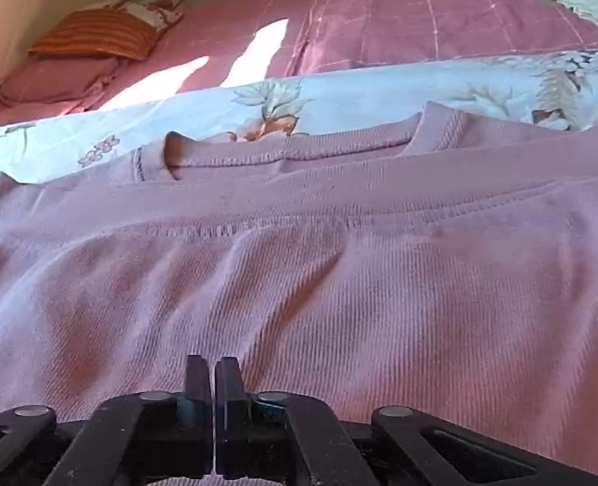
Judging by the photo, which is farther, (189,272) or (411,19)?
(411,19)

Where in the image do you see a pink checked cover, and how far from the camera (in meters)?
(437,9), 1.214 meters

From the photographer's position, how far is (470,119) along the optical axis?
0.307 meters

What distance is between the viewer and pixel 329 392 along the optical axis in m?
0.195

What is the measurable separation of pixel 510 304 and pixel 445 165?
98mm

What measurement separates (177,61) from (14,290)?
52.31 inches

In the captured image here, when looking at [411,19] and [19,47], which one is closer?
[411,19]

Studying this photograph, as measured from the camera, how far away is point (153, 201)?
1.044 ft

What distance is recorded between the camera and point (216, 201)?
303 millimetres

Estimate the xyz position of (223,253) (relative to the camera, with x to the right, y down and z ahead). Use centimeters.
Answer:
(-3.6, 0.5, 26.4)

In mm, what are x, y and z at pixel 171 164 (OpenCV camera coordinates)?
(-81, -51, 351)

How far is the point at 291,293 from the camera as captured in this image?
0.234 metres

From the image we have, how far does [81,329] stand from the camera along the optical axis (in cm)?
23.4

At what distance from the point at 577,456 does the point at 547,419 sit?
0.017m

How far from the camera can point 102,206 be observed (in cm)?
32.7

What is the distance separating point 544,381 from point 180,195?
221 millimetres

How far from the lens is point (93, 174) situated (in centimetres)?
36.3

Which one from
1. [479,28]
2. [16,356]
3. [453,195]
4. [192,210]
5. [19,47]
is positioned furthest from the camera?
[19,47]
